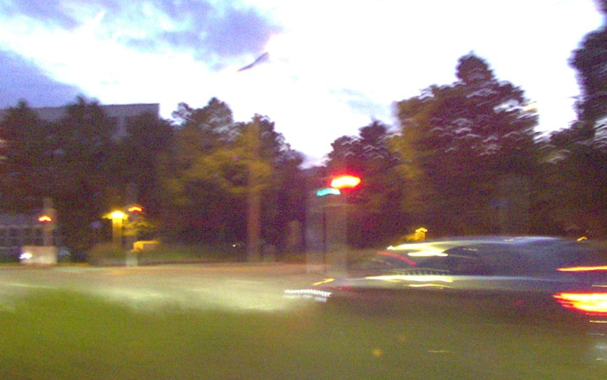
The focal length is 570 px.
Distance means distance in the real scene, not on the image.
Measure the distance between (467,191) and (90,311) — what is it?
84.8ft

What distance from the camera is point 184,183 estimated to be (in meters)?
39.6

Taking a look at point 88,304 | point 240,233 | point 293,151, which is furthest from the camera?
point 293,151

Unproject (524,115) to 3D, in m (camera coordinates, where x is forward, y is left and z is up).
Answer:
(29.93, -11.60, 3.76)

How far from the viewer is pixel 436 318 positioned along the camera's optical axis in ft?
19.4

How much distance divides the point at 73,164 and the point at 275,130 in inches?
773

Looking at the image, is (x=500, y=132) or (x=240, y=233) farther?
(x=240, y=233)

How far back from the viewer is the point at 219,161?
39593 millimetres

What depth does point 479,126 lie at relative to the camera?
92.4 ft

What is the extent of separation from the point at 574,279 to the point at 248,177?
36.7 meters

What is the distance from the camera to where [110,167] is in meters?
45.2

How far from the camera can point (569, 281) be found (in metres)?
5.10

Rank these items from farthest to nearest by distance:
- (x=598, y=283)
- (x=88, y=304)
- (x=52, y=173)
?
(x=52, y=173), (x=88, y=304), (x=598, y=283)

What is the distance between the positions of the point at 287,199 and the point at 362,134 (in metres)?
8.75

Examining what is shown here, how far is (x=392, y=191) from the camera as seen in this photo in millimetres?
46370

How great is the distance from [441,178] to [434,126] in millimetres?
2442

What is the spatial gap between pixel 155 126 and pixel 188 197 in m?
11.4

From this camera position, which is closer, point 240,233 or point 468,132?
point 468,132

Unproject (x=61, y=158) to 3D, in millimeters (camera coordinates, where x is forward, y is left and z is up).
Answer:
(50019, 20870, 2588)

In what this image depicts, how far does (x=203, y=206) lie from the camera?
41.4m

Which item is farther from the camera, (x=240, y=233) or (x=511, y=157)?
(x=240, y=233)

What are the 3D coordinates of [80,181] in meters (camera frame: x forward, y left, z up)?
(48.39, 18.63, 0.64)

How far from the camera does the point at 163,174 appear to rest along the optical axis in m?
41.3
